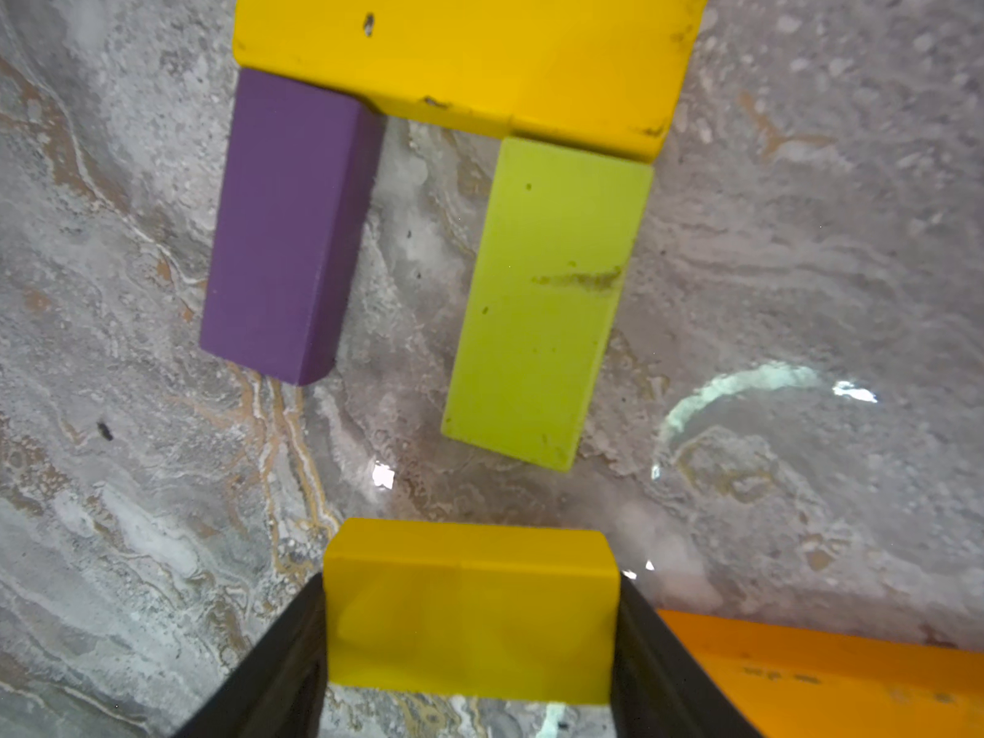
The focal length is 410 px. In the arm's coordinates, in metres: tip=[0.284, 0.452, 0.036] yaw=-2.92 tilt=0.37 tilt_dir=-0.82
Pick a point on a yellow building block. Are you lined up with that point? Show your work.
Yellow building block: pixel (469, 614)
Spot straight below the gripper: (465, 598)
Error right in the picture: about 0.003 m
Error up in the picture: about 0.004 m
Picture right, in the arm's axes = (cos(yaw), sin(yaw)) = (cos(-2.92), sin(-2.92)) = (-0.976, -0.220)
Picture up, in the arm's axes = (-sin(yaw), cos(yaw)) = (0.220, -0.976)
Move = error right * picture right + error up * picture up = 0.003 * (-0.976, -0.220) + 0.004 * (0.220, -0.976) = (-0.002, -0.005) m
Target = tip + move = (0.284, 0.452) + (-0.002, -0.005) = (0.282, 0.447) m
Length of the move = sqrt((-0.002)^2 + (-0.005)^2) = 0.005 m
Lined up (within 0.02 m)? 0.005 < 0.02, so yes
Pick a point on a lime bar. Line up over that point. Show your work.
Lime bar: pixel (543, 300)
Spot straight below the gripper: (465, 598)
Error right in the picture: about 0.015 m
Error up in the picture: about 0.063 m
Picture right, in the arm's axes = (cos(yaw), sin(yaw)) = (cos(-2.92), sin(-2.92)) = (-0.976, -0.220)
Picture up, in the arm's axes = (-sin(yaw), cos(yaw)) = (0.220, -0.976)
Move = error right * picture right + error up * picture up = 0.015 * (-0.976, -0.220) + 0.063 * (0.220, -0.976) = (-0.001, -0.065) m
Target = tip + move = (0.284, 0.452) + (-0.001, -0.065) = (0.283, 0.387) m
Length of the move = sqrt((-0.001)^2 + (-0.065)^2) = 0.065 m
Lined up already (within 0.02 m)? 0.065 >= 0.02, so no
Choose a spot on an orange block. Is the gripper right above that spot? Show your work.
Orange block: pixel (863, 671)
Spot straight below the gripper: (465, 598)
Error right in the picture: about 0.088 m
Error up in the picture: about -0.012 m
Picture right, in the arm's axes = (cos(yaw), sin(yaw)) = (cos(-2.92), sin(-2.92)) = (-0.976, -0.220)
Picture up, in the arm's axes = (-sin(yaw), cos(yaw)) = (0.220, -0.976)
Move = error right * picture right + error up * picture up = 0.088 * (-0.976, -0.220) + (-0.012) * (0.220, -0.976) = (-0.089, -0.008) m
Target = tip + move = (0.284, 0.452) + (-0.089, -0.008) = (0.195, 0.444) m
Length of the move = sqrt((-0.089)^2 + (-0.008)^2) = 0.089 m
Lined up (within 0.02 m)? 0.089 >= 0.02, so no
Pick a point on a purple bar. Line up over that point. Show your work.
Purple bar: pixel (288, 223)
Spot straight below the gripper: (465, 598)
Error right in the picture: about -0.041 m
Error up in the picture: about 0.079 m
Picture right, in the arm's axes = (cos(yaw), sin(yaw)) = (cos(-2.92), sin(-2.92)) = (-0.976, -0.220)
Picture up, in the arm's axes = (-sin(yaw), cos(yaw)) = (0.220, -0.976)
Move = error right * picture right + error up * picture up = -0.041 * (-0.976, -0.220) + 0.079 * (0.220, -0.976) = (0.057, -0.068) m
Target = tip + move = (0.284, 0.452) + (0.057, -0.068) = (0.341, 0.384) m
Length of the move = sqrt(0.057^2 + (-0.068)^2) = 0.089 m
Lined up already (within 0.02 m)? 0.089 >= 0.02, so no
